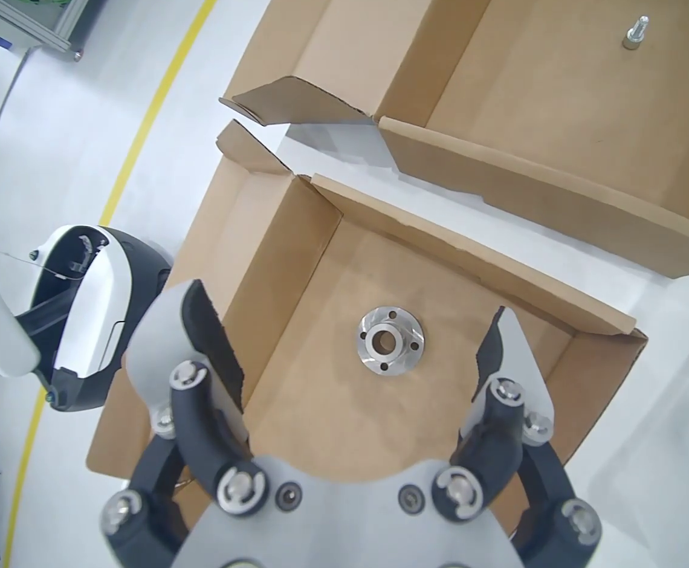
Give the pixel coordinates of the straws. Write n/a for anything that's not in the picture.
n/a
Work out how far pixel x=193, y=77 is from the camera's viewpoint. Use a full sentence.
From the viewpoint of this photo, pixel x=193, y=77 is 55.5 inches away.
